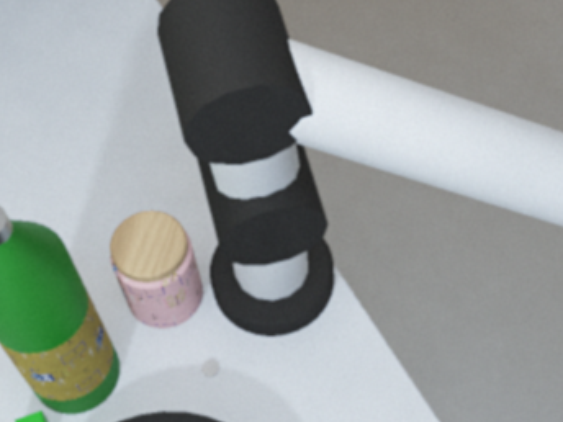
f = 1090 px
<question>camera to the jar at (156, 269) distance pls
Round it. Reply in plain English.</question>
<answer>The distance between the camera and the jar at (156, 269) comes out to 104 cm.</answer>
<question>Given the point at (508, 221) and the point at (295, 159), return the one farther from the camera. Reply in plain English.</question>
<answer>Of the point at (508, 221) and the point at (295, 159), the more distant from the viewpoint is the point at (508, 221).</answer>
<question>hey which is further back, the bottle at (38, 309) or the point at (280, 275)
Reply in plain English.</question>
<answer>Between the point at (280, 275) and the bottle at (38, 309), the one that lies farther from the camera is the point at (280, 275).</answer>
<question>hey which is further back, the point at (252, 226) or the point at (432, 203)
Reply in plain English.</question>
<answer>Between the point at (252, 226) and the point at (432, 203), the object deeper in the scene is the point at (432, 203).</answer>
